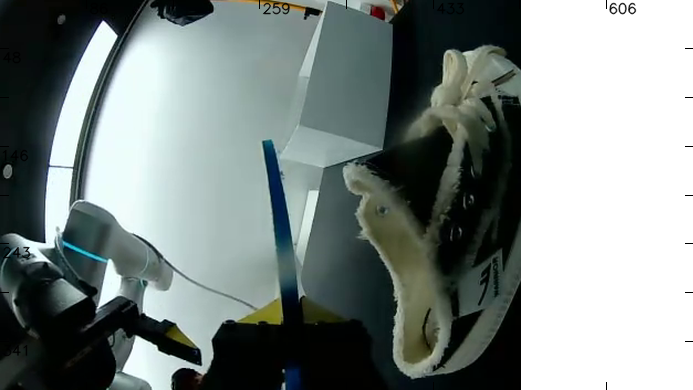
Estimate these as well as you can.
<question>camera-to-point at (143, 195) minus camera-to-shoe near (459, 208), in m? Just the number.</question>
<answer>1.494</answer>
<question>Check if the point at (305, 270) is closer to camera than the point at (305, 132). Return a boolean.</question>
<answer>false</answer>
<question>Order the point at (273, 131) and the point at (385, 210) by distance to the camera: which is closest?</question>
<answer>point at (385, 210)</answer>
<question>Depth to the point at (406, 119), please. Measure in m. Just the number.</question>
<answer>0.269</answer>
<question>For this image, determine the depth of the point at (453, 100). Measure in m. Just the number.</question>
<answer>0.090</answer>
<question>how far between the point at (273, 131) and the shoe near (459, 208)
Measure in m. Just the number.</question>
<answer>1.527</answer>
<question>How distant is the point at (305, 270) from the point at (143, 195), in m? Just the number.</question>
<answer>1.363</answer>
